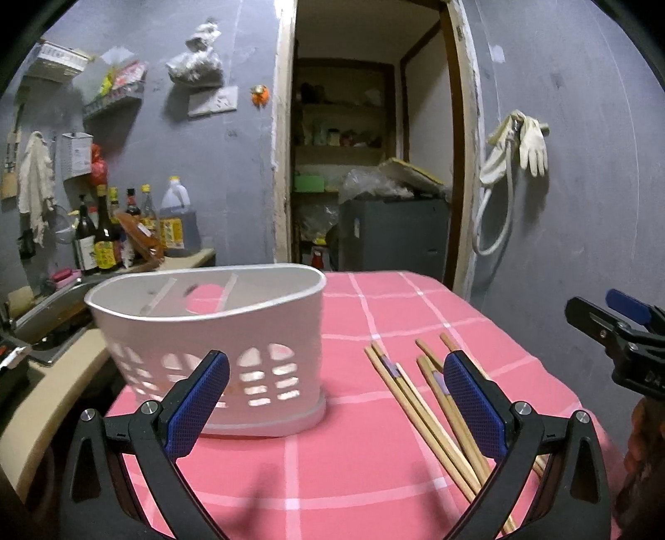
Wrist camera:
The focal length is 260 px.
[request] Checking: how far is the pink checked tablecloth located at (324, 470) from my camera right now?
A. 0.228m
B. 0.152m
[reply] B.
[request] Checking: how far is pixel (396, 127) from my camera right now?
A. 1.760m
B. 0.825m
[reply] A.
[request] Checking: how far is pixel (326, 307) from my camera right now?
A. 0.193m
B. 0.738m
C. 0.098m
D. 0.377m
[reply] D.
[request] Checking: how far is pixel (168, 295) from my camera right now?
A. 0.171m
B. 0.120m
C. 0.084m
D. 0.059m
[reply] A.
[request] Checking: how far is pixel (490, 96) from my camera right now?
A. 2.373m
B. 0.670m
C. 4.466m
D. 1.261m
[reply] B.
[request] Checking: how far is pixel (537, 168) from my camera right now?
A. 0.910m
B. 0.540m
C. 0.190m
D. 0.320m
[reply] B.
